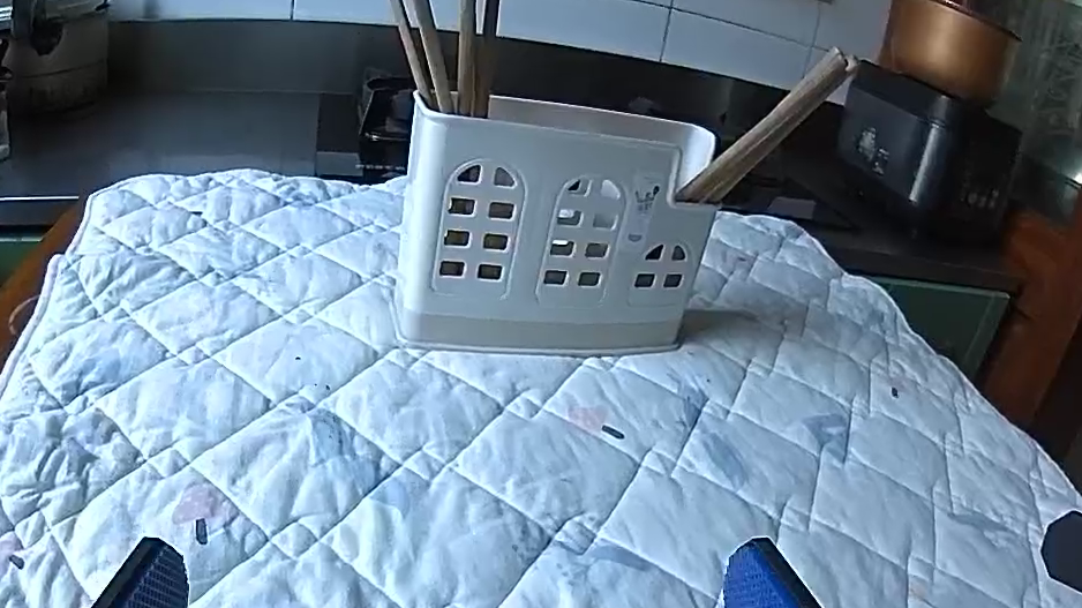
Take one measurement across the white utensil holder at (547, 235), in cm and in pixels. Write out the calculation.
Actual size ≈ 15.5 cm
Edge pixels: (545, 352), (570, 105)
Apparent size = √((570 − 545)² + (352 − 105)²) = 248 px
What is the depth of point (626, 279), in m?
0.42
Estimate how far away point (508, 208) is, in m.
0.39
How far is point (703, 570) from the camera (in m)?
0.29
